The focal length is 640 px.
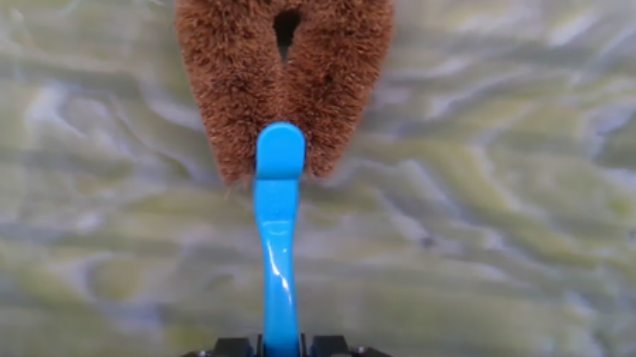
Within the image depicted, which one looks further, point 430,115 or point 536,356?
point 536,356

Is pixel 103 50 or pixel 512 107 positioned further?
pixel 512 107

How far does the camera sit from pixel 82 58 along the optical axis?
26.6cm

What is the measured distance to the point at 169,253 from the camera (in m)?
0.31

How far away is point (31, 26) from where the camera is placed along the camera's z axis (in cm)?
25.8

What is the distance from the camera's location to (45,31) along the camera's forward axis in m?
0.26

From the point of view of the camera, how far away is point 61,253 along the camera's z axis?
12.06 inches

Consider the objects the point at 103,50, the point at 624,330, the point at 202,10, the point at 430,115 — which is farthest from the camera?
the point at 624,330

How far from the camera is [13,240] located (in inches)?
11.89

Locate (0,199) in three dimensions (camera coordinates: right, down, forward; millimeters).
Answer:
(-147, 10, 292)

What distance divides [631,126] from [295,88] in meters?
0.17

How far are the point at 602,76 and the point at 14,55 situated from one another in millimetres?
251

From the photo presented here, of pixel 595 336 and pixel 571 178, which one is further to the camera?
pixel 595 336

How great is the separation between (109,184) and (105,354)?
10.1cm

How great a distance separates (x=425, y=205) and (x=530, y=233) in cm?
5.5

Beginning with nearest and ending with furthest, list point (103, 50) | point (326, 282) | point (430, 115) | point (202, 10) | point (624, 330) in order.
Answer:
point (202, 10) → point (103, 50) → point (430, 115) → point (326, 282) → point (624, 330)

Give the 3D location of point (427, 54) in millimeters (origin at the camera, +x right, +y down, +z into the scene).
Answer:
(47, -53, 272)

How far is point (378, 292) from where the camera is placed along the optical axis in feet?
1.07

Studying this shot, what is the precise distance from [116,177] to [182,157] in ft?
0.11

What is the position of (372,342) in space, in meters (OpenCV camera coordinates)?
(0.029, 0.086, 0.339)

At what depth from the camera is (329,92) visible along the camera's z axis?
207 millimetres

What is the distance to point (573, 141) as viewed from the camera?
0.29m

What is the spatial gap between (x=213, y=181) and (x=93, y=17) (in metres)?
0.09
